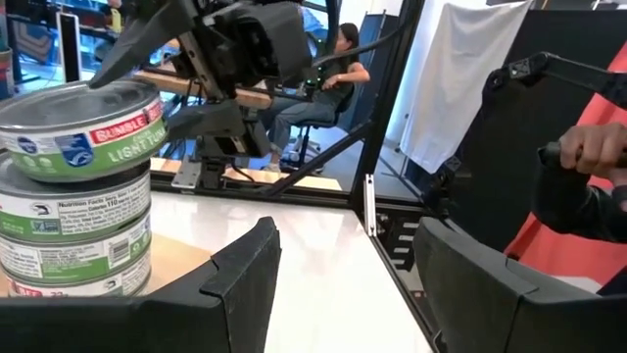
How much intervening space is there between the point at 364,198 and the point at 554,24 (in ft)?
7.531

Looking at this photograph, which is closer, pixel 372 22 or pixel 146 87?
pixel 146 87

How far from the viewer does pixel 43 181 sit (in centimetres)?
18.0

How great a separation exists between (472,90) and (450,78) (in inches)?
12.37

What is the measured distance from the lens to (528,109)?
2.159 m

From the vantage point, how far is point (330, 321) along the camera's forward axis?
480mm

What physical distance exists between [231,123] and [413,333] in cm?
43.1

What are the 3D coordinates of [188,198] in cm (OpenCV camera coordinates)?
(-28.3, 4.1, 70.1)

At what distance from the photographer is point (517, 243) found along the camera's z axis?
82.57 inches

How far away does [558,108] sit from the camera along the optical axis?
1970 millimetres

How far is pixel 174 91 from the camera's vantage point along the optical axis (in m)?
1.733

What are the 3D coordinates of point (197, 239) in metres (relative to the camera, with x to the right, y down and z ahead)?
(-0.219, 0.110, 0.584)

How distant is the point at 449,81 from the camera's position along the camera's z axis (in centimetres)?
287.2

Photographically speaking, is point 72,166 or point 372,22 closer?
point 72,166

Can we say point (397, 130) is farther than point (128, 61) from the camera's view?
Yes

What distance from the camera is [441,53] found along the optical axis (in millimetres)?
2990

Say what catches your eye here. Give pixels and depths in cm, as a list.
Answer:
- top can (83, 132): 16.9 cm

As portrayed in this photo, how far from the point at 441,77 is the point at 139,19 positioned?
316.3 cm
